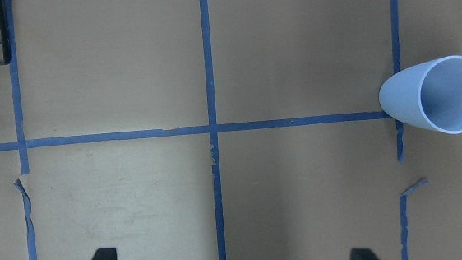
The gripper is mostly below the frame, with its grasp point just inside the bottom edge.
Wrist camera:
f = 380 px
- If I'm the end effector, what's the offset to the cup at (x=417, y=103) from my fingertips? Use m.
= 0.208 right, 0.049 up, 0.240 forward
